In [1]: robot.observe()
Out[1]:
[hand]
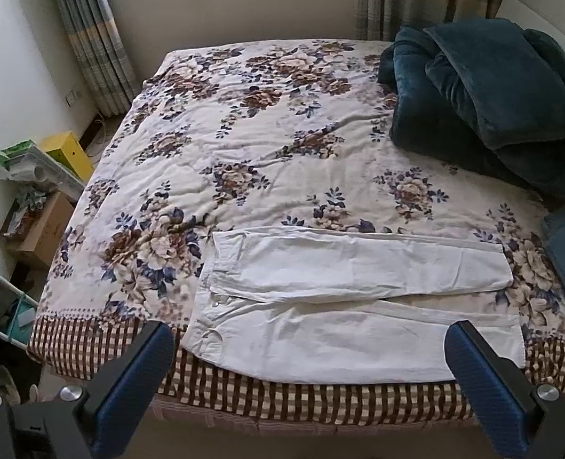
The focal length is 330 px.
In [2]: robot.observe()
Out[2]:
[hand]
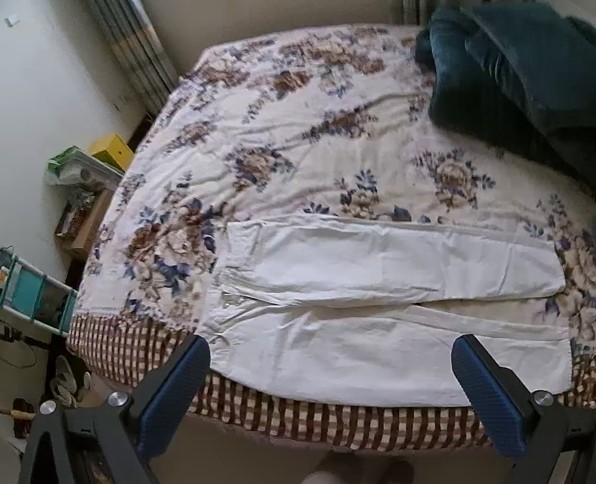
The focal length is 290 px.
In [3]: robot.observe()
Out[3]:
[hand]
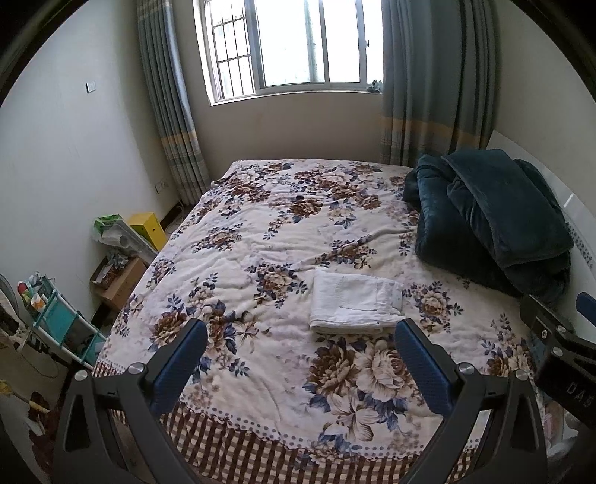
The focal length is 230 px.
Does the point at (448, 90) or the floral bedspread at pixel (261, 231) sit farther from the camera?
the point at (448, 90)
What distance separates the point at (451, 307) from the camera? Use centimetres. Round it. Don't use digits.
sixty-three centimetres
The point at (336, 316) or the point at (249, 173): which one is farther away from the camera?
the point at (249, 173)
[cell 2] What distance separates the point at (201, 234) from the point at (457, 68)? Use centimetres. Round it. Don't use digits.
eighty-three centimetres
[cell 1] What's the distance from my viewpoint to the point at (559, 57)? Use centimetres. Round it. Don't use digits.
seventy-four centimetres
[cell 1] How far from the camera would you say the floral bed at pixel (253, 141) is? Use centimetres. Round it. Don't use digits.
one hundred ten centimetres
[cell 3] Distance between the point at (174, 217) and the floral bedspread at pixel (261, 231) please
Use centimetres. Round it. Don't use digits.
one hundred ninety-six centimetres
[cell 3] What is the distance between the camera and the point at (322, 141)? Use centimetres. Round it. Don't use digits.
one hundred eighty-eight centimetres
